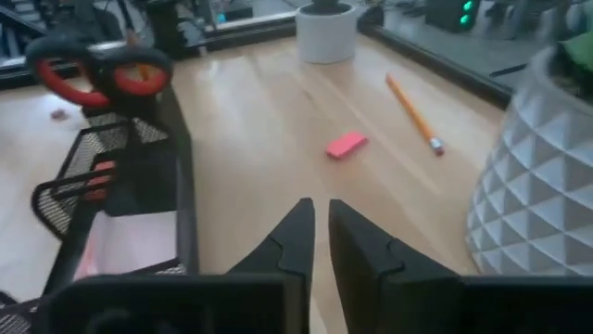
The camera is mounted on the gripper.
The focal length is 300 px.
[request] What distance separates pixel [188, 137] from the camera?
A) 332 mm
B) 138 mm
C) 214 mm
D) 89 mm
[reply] A
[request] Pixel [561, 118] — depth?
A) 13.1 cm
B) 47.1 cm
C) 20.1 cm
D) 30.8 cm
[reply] A
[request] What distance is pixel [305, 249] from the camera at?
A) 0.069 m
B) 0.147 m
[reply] A
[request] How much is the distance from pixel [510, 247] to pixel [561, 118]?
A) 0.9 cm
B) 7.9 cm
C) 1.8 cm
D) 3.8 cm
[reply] B
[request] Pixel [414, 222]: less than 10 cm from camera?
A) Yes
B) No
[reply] B
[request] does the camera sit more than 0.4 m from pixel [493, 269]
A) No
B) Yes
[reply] A
